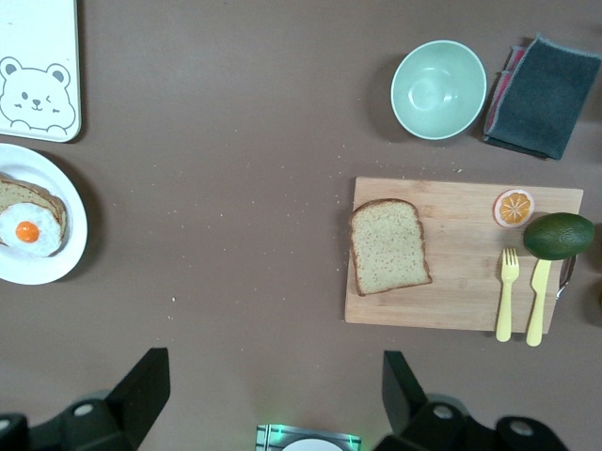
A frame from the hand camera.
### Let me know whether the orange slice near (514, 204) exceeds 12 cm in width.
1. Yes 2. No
2.

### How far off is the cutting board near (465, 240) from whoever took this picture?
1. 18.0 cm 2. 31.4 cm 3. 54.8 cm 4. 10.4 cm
3.

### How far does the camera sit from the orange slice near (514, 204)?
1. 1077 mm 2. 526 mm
2.

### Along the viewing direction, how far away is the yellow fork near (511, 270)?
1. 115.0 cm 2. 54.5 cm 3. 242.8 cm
2.

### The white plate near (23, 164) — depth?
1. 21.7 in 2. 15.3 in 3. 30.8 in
1.

